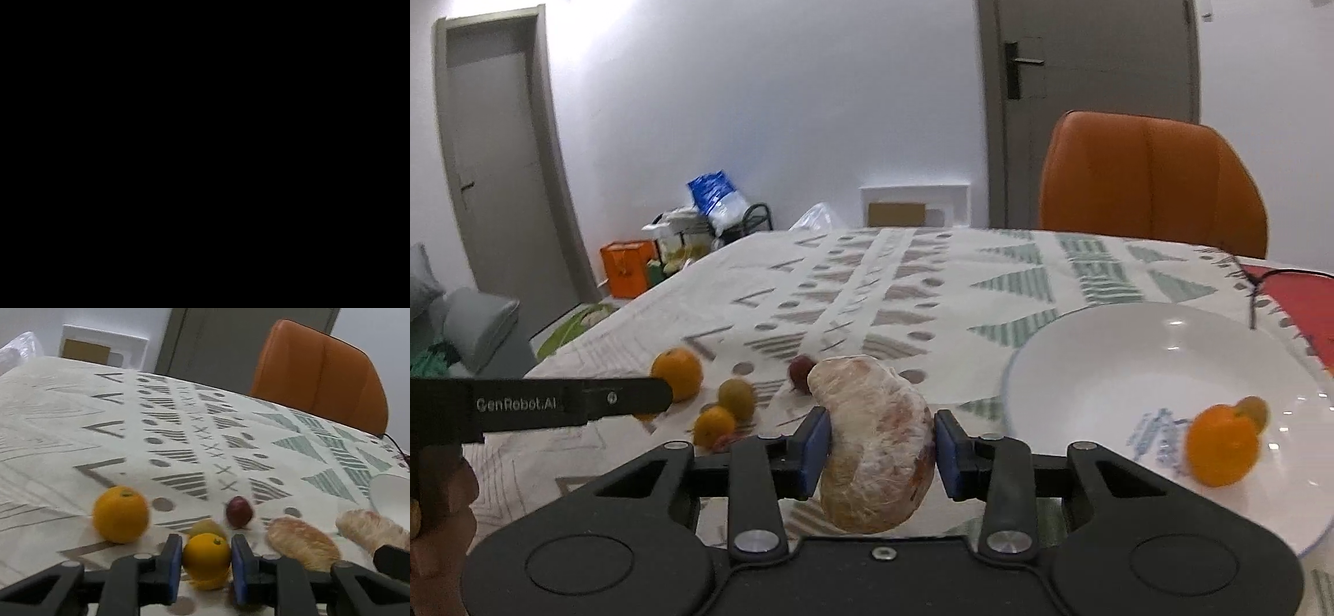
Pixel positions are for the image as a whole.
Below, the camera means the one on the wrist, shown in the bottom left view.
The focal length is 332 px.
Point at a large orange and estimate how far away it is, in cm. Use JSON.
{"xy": [121, 514], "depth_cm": 19.8}
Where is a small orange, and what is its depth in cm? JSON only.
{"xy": [206, 555], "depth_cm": 12.8}
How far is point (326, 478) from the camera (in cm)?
38.3
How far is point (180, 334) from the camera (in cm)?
159.7
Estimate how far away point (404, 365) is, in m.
1.155
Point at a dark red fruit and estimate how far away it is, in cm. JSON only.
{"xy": [239, 513], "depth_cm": 25.4}
